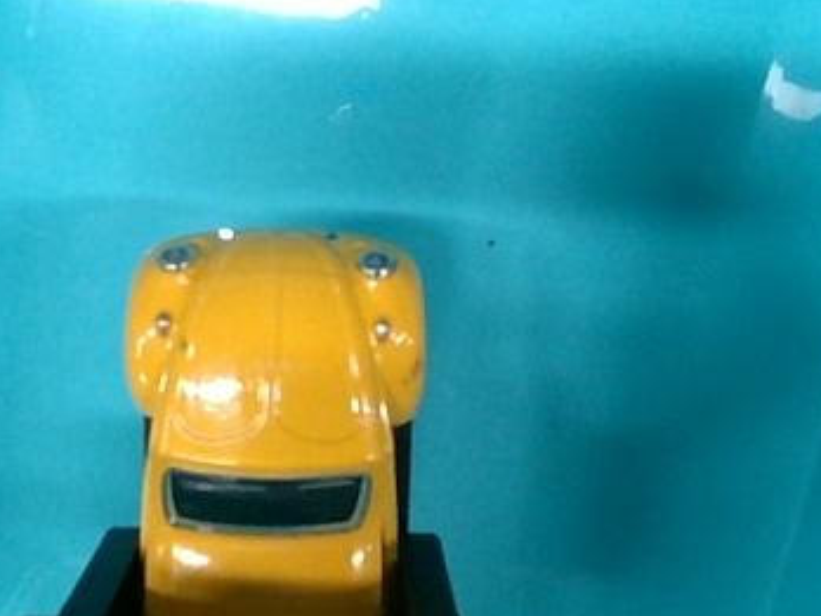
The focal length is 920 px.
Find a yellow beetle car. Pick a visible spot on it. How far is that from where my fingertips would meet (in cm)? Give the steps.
Where the fingertips would meet: pixel (270, 615), depth ≈ 16.4 cm
Yellow beetle car: pixel (277, 343), depth ≈ 13.9 cm
Forward = object depth − fingertip depth = 13.9 − 16.4 = -2.5 cm
Right of the fingertips ≈ 0.3 cm
Down from the fingertips ≈ -5.1 cm
Total distance = √(forward² + right² + down²) = √((-2.5)² + 0.3² + (-5.1)²) = 5.7 cm
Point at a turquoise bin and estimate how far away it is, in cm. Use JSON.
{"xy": [659, 5], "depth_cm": 19.1}
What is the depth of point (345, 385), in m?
0.138
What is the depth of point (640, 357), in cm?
20.8
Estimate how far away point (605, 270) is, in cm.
20.4
